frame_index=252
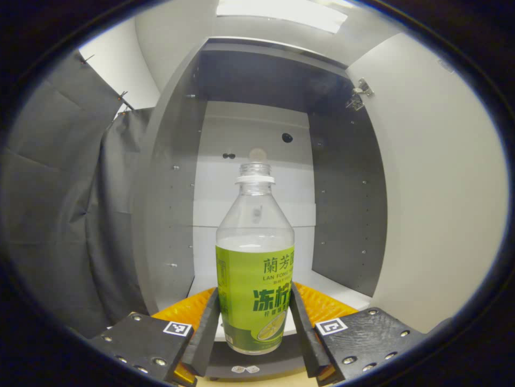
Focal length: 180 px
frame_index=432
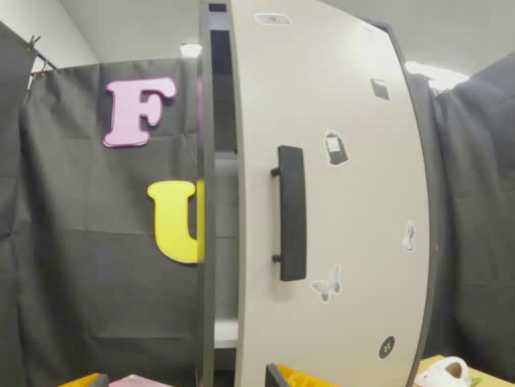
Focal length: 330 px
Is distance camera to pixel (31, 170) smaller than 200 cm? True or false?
true
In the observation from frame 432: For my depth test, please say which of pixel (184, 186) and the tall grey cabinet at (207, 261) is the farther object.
Between pixel (184, 186) and the tall grey cabinet at (207, 261), the greater distance from the camera belongs to pixel (184, 186).
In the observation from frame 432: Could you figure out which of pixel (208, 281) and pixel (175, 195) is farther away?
From the camera's viewpoint, the farther of pixel (208, 281) and pixel (175, 195) is pixel (175, 195).
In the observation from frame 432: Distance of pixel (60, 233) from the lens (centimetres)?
Pixel (60, 233) lies at roughly 94.6 cm from the camera.
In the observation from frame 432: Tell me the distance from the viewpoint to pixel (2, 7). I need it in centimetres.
Pixel (2, 7) has a depth from the camera of 112.2 cm.
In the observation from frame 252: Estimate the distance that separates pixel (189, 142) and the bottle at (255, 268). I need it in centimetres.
Pixel (189, 142) and the bottle at (255, 268) sit about 31.7 cm from each other.
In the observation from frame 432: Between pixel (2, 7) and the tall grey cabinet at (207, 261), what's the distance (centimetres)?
The segment joining pixel (2, 7) and the tall grey cabinet at (207, 261) has a length of 198.1 cm.
